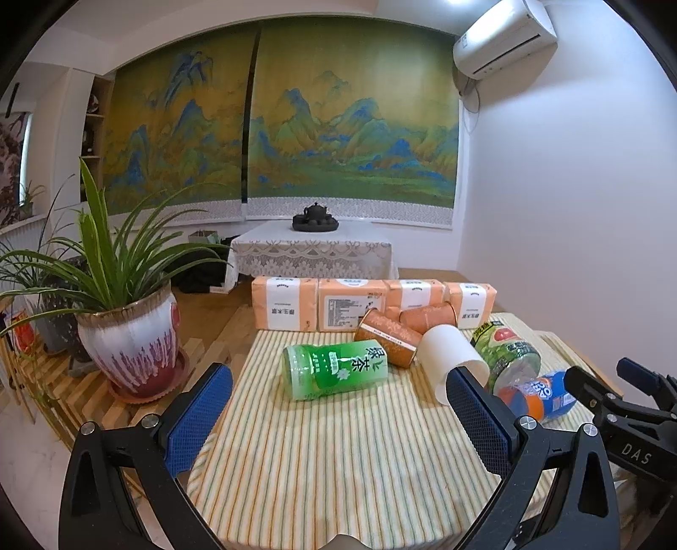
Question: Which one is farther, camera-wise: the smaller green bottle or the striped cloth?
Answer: the smaller green bottle

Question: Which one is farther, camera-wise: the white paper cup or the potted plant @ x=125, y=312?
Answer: the white paper cup

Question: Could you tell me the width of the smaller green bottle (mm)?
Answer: about 57 mm

